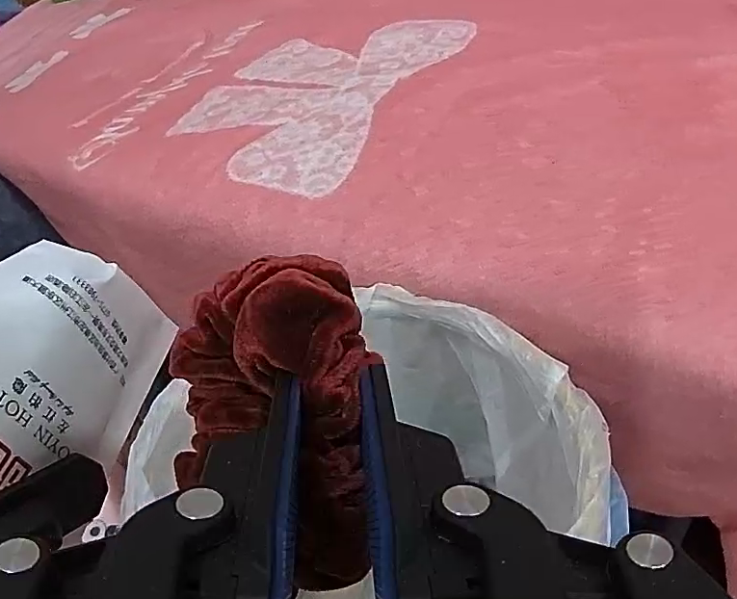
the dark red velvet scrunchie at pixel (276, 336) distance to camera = 12.2cm
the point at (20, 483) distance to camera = 11.9cm
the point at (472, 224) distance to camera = 36.1cm
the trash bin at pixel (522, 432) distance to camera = 33.7cm
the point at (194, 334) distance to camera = 15.1cm
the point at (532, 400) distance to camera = 31.9cm
